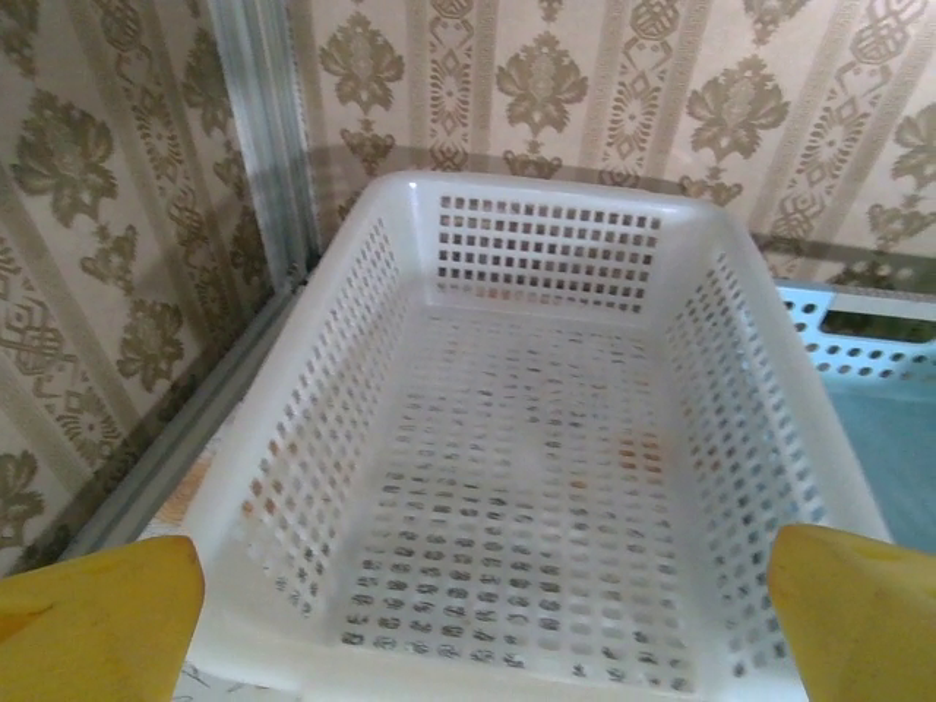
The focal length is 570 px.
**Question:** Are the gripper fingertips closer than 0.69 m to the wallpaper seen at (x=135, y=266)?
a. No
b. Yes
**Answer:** b

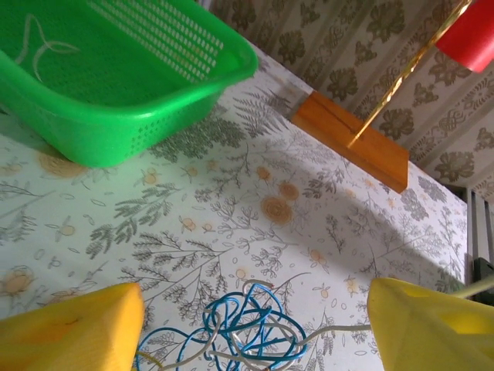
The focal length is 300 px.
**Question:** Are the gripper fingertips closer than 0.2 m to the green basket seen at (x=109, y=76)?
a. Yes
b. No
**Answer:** b

